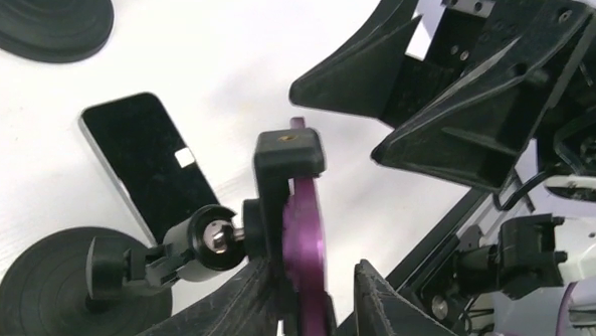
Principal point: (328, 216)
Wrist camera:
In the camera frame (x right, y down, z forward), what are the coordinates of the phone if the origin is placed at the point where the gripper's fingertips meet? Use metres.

[-0.158, -0.085, 0.210]

